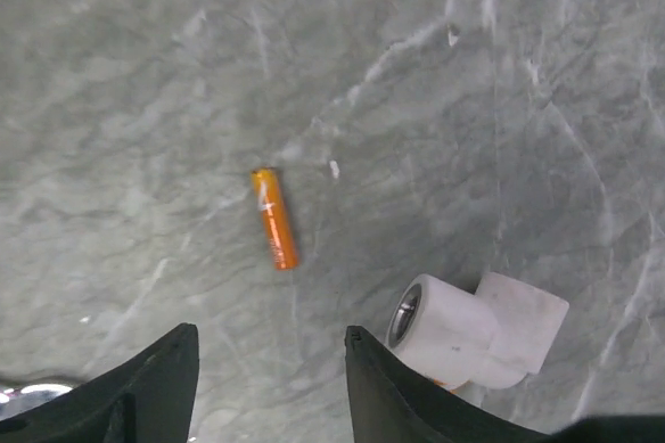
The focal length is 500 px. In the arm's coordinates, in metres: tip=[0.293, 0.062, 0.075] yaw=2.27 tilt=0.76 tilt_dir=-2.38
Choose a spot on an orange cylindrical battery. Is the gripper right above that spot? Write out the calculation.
Orange cylindrical battery: at (277, 224)
Where the gripper would land: (284, 295)
Offset right in the picture ≈ -0.003 m
Offset up in the picture ≈ 0.031 m
Picture right, in the arm's axes = (cos(yaw), sin(yaw)) = (cos(2.27), sin(2.27)) = (-0.644, 0.765)
Picture up, in the arm's axes = (-sin(yaw), cos(yaw)) = (-0.765, -0.644)
Move = offset right × picture right + offset up × picture up = -0.003 × (-0.644, 0.765) + 0.031 × (-0.765, -0.644) = (-0.022, -0.022) m
Goal = tip + move = (0.293, 0.062) + (-0.022, -0.022) = (0.271, 0.040) m
Distance to move = √((-0.022)² + (-0.022)²) = 0.031 m
Lined up (within 0.02 m)? 0.031 ≥ 0.02, so no
